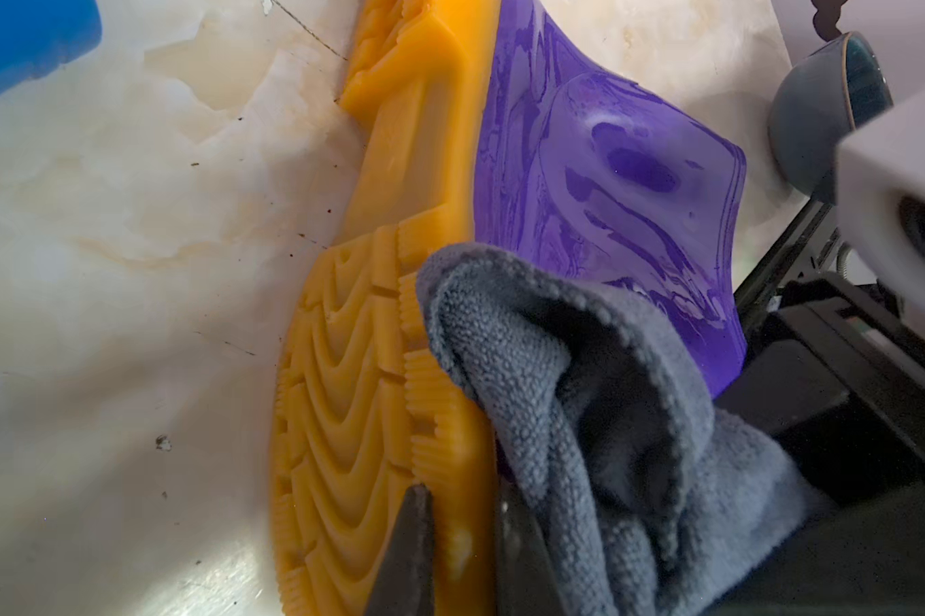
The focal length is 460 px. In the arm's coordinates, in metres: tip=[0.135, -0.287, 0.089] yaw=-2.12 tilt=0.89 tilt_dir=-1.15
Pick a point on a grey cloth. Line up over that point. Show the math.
Grey cloth: at (664, 495)
Going straight down, the gripper lands at: (453, 516)
Gap right in the picture ≈ 0.025 m
Gap up in the picture ≈ 0.007 m
Picture right, in the arm's axes = (cos(yaw), sin(yaw)) = (cos(-2.12), sin(-2.12)) = (-0.522, -0.853)
Picture up, in the arm's axes = (-sin(yaw), cos(yaw)) = (0.853, -0.522)
Move = gap right * picture right + gap up * picture up = 0.025 * (-0.522, -0.853) + 0.007 * (0.853, -0.522) = (-0.007, -0.025) m
New position = tip + move = (0.135, -0.287) + (-0.007, -0.025) = (0.128, -0.312) m
Length of the move = sqrt((-0.007)^2 + (-0.025)^2) = 0.026 m
Lined up before the move (within 0.02 m)? 0.026 >= 0.02, so no
